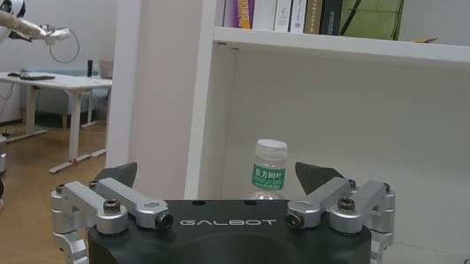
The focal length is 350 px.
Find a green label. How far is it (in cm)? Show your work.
Position in the image: (267, 178)
Edges: (252, 175), (283, 180)
Span in the image = sqrt((283 - 252)^2 + (180 - 175)^2) = 31 px
Actual span: about 4.0 cm
Depth = focal length * actual span / span in the image = 350 * 4.0 / 31 = 45.2 cm
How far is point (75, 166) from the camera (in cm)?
306.5
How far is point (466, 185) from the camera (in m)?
0.61
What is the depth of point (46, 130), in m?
4.12
